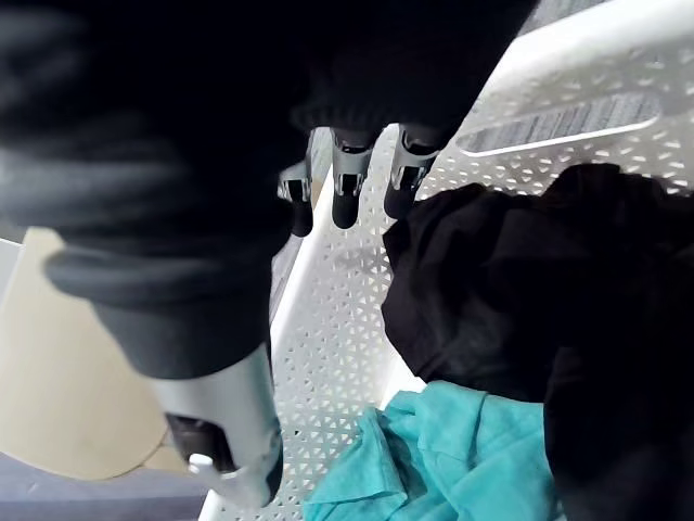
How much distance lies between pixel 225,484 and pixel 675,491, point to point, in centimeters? about 16.3 cm
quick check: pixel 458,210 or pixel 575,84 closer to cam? pixel 575,84
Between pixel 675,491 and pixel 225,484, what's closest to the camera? pixel 225,484
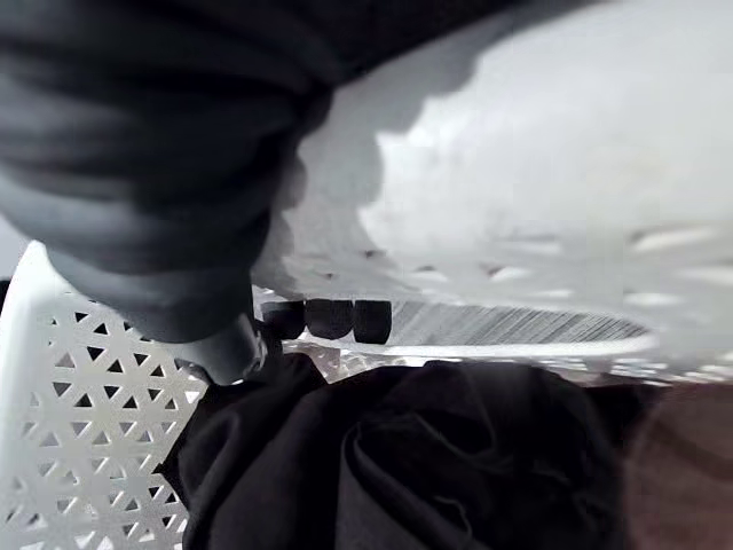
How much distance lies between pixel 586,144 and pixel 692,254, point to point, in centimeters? about 2.3 cm
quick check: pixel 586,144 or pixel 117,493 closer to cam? pixel 586,144
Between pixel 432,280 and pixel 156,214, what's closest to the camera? pixel 156,214
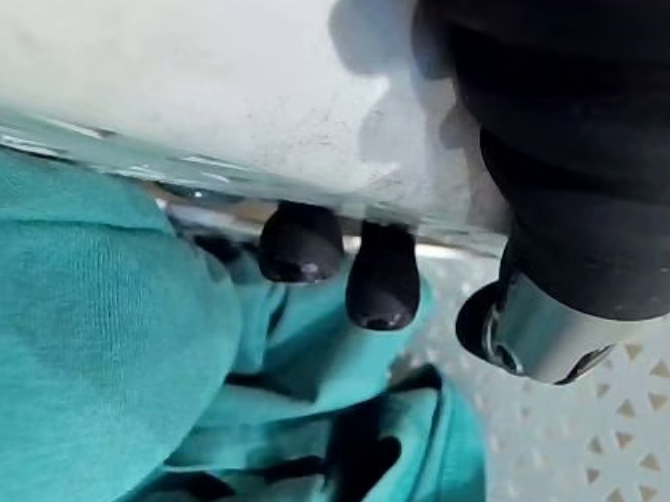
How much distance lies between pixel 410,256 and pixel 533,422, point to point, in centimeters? about 10.3 cm
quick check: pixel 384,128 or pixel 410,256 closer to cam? pixel 384,128
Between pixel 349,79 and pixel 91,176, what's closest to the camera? pixel 349,79
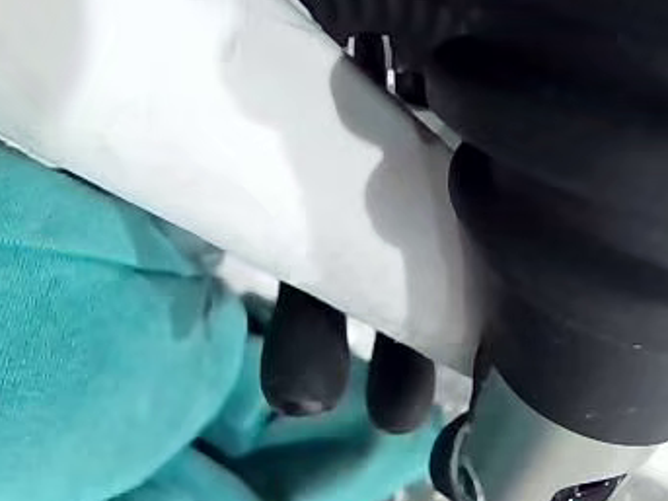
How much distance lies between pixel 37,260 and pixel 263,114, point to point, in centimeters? about 4.6 cm
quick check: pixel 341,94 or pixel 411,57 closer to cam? pixel 341,94
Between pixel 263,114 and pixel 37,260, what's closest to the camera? pixel 263,114
